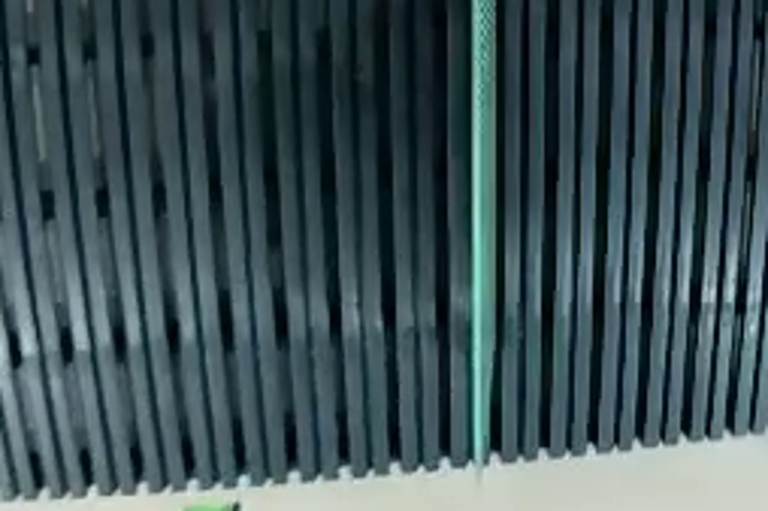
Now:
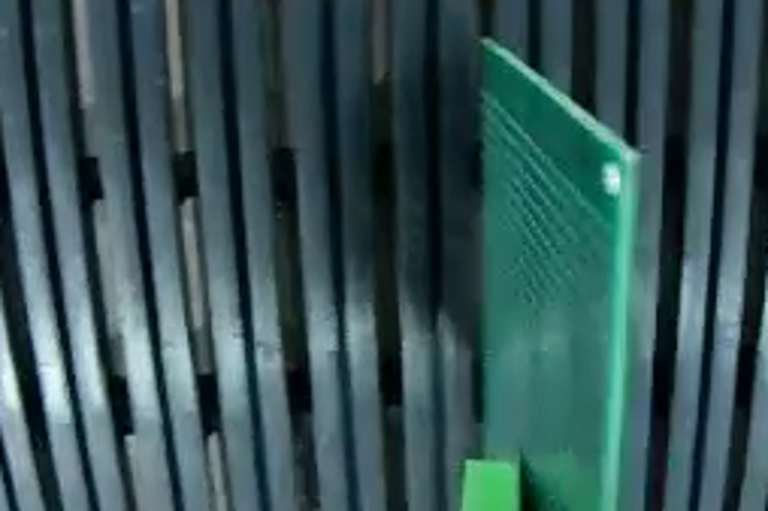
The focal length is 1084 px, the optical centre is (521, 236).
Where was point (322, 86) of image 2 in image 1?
out of view
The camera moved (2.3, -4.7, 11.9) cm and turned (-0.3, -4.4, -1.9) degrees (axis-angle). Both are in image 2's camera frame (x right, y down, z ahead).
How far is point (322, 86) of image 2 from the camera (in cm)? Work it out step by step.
In image 1: out of view, so can't triangulate
Depth ≈ 16.7 cm
